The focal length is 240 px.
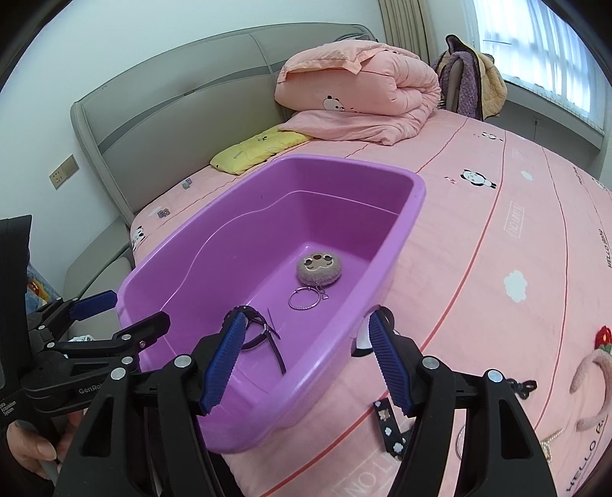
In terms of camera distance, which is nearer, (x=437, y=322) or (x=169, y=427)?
(x=169, y=427)

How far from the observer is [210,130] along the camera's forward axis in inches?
34.05

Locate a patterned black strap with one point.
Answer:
(390,424)

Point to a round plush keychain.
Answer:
[319, 270]

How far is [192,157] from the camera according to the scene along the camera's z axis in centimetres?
88.1

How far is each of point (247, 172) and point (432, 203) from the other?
636 millimetres

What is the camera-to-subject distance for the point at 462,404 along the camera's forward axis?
0.064 meters

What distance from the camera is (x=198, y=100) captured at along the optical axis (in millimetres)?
756

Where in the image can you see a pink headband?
(597, 367)

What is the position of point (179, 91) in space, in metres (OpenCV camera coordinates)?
(-0.543, -0.720, 0.694)

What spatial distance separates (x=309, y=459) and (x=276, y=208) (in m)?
0.394

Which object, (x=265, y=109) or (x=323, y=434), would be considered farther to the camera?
(x=265, y=109)

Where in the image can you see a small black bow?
(520, 386)

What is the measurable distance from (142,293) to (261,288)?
221 mm

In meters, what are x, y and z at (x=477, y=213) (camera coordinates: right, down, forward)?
(0.414, -0.115, 0.457)

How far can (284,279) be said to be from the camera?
0.436m

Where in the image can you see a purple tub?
(402, 229)

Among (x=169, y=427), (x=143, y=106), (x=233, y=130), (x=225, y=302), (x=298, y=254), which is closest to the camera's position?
(x=169, y=427)

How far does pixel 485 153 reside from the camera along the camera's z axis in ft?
2.187

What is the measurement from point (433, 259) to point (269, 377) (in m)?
0.354

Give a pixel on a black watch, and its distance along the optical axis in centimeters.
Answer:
[264,333], 35.0 centimeters

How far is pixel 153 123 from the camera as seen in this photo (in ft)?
2.242

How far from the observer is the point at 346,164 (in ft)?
1.070
